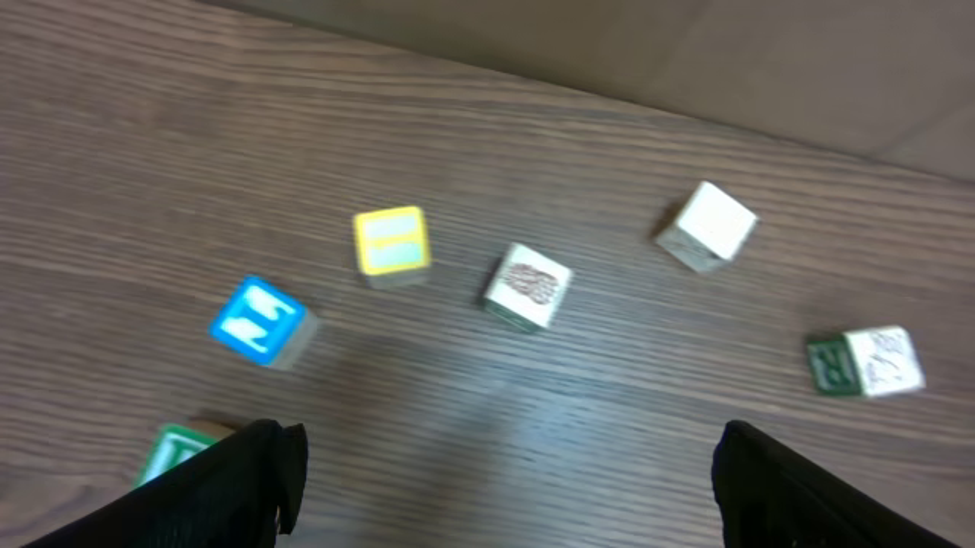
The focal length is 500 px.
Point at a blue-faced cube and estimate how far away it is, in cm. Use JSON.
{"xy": [265, 326], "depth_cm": 21.2}
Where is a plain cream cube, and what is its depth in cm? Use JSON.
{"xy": [712, 227], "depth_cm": 24.5}
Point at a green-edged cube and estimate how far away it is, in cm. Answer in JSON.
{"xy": [529, 283], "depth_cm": 22.8}
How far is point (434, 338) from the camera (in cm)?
25.0
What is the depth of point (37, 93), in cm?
26.4
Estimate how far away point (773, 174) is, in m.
0.29
